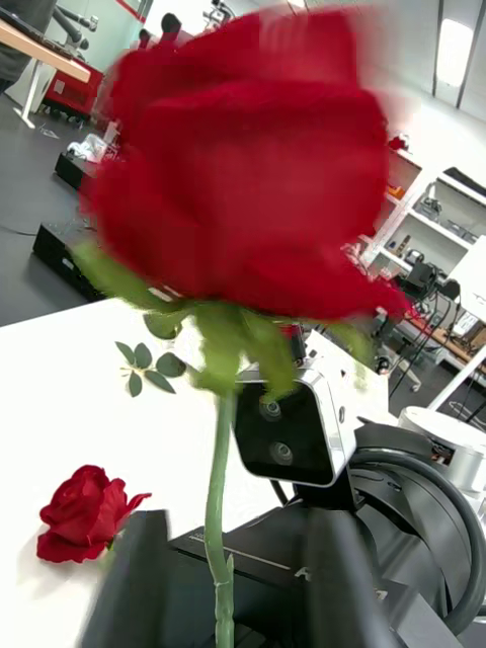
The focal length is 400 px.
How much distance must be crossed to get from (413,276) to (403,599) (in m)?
0.986

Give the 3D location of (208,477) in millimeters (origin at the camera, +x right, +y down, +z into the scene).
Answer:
(-42, 198, 512)

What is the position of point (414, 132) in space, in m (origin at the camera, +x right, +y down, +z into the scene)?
(2.048, -2.270, 4.640)

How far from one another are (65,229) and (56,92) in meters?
3.331

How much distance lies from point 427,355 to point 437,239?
1354 mm

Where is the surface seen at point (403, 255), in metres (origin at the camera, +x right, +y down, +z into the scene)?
(1.927, -0.815, 4.694)

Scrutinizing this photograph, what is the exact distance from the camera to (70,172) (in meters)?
3.543

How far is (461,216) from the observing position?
445.2cm

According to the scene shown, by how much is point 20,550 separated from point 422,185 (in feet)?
16.889

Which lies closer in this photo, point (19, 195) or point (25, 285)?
point (25, 285)

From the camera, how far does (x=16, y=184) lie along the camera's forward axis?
2992 millimetres

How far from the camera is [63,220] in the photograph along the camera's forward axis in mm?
2888

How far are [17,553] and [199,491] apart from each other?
0.685 feet

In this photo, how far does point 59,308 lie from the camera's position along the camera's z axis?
1981 mm

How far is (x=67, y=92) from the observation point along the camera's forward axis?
468.8 cm

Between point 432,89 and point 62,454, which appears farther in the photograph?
point 432,89

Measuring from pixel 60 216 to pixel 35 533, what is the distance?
117.70 inches

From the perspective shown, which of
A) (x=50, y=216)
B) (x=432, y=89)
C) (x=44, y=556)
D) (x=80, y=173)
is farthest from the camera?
(x=432, y=89)

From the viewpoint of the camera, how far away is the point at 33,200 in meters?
2.920

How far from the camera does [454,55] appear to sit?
12.962 ft

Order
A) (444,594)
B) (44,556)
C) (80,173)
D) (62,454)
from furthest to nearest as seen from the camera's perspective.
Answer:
1. (80,173)
2. (62,454)
3. (44,556)
4. (444,594)

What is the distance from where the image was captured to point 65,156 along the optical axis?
355.6cm

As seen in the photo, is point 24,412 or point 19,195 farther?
point 19,195
